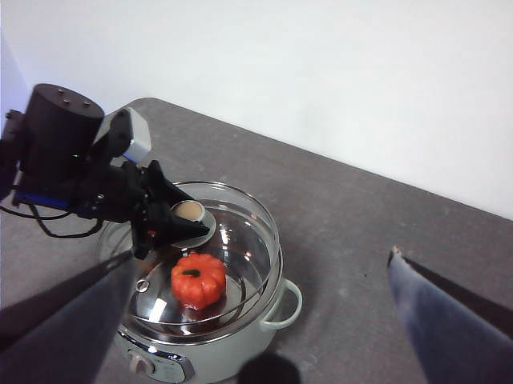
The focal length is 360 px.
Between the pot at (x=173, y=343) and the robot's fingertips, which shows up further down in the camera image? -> The pot at (x=173, y=343).
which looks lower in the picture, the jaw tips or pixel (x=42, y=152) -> The jaw tips.
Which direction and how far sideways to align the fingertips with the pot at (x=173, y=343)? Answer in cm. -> 10.0 centimetres to the left.
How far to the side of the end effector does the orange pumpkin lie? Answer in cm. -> 8.9 centimetres to the left.
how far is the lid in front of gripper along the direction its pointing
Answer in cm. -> 38.9 centimetres.
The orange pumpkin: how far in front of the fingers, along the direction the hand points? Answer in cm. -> 30.9 centimetres.
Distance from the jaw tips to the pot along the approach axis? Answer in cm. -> 20.3 centimetres.
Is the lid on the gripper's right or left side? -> Left.
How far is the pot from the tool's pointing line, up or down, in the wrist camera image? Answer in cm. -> 23.6 centimetres down.
